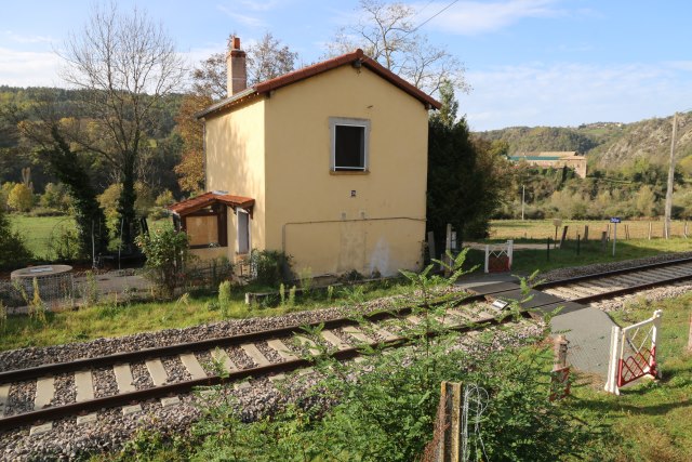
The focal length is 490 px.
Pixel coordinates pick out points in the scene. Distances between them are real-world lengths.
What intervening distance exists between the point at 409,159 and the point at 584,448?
1273 cm

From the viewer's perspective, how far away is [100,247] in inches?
732

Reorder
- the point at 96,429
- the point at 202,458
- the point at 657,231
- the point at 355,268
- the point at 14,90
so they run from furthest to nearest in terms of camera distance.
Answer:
the point at 14,90 → the point at 657,231 → the point at 355,268 → the point at 96,429 → the point at 202,458

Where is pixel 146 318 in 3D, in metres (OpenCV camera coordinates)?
(-4.59, 2.01, 11.26)

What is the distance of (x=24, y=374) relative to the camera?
8.09 meters

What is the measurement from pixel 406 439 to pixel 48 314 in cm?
1052

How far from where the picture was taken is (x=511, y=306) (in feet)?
16.2

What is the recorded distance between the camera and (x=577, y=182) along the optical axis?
70750mm

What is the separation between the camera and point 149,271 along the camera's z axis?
12812 millimetres

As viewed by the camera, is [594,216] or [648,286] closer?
[648,286]

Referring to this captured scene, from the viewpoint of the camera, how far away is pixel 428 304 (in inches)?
188

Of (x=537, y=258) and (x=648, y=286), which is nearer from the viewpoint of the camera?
(x=648, y=286)

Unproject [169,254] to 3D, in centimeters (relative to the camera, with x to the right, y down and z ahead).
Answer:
(-460, 62, 1274)

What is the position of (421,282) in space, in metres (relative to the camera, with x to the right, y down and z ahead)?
(0.71, 0.49, 4.66)

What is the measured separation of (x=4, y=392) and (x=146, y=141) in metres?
24.1

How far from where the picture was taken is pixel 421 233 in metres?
16.8

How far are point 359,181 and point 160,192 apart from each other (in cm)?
3794

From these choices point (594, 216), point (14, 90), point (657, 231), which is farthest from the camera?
point (14, 90)

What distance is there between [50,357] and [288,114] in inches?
332

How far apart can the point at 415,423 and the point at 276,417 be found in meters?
2.98

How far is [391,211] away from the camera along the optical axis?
1595cm

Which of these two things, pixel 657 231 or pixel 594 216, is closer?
pixel 657 231

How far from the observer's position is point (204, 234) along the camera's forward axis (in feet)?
54.4
